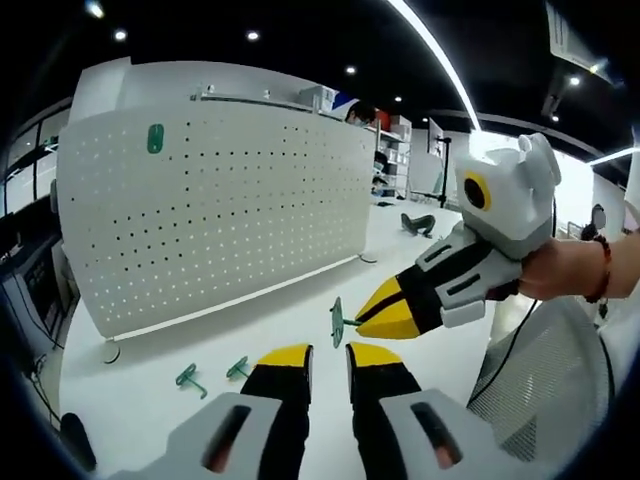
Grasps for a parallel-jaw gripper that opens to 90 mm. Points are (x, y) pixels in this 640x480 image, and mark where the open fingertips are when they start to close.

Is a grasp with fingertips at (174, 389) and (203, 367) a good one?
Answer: Yes

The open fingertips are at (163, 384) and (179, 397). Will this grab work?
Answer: No

